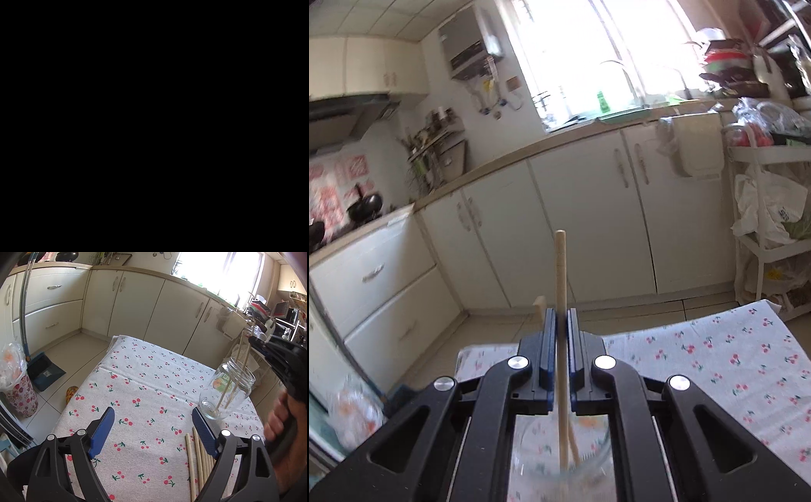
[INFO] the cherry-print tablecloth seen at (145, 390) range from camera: 21.8 cm
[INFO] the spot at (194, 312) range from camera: 79.2 cm
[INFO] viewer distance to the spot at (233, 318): 61.4 cm
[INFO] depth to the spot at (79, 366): 76.8 cm
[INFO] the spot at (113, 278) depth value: 72.5 cm
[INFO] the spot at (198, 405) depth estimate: 23.6 cm
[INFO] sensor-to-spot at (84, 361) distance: 82.5 cm
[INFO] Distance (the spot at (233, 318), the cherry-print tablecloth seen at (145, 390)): 82.7 cm
